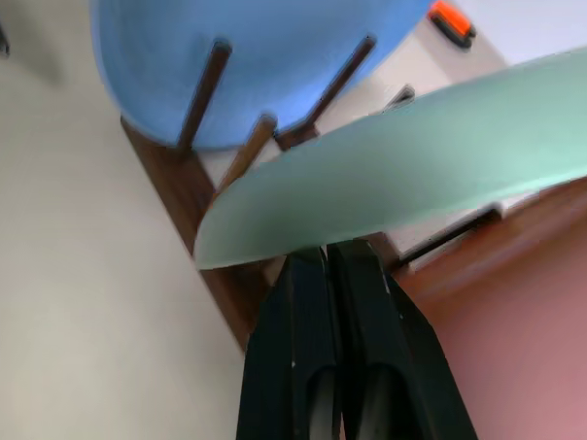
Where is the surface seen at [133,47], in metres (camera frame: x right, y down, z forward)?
(-0.065, -0.071, 0.155)

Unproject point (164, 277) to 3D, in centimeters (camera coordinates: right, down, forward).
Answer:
(-7.0, 3.1, 20.8)

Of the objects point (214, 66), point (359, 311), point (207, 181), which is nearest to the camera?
point (359, 311)

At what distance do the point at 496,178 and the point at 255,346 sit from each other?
5.0 cm

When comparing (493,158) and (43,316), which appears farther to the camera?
(43,316)

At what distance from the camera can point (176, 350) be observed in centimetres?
19.2

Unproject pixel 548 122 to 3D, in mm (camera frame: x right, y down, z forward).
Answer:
(44, -17, 67)

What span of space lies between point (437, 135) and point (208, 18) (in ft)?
0.491

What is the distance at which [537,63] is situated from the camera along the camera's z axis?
0.076 meters

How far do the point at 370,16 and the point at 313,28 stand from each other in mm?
40

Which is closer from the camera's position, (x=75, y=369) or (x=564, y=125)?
(x=564, y=125)

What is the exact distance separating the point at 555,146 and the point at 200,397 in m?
0.182

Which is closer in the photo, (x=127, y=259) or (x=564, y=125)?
(x=564, y=125)

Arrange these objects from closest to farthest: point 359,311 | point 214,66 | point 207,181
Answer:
point 359,311 < point 214,66 < point 207,181

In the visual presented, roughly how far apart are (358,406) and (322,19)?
0.220 meters

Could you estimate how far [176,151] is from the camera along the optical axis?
0.730ft

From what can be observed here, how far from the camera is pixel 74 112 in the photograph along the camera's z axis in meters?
0.223

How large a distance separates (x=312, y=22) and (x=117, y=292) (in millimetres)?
185

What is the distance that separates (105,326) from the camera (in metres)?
0.182

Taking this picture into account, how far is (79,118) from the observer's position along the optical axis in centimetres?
22.3

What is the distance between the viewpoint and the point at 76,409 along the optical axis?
0.529ft

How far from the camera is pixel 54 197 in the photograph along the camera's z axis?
7.78 inches

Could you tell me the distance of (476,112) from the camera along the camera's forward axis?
71 mm
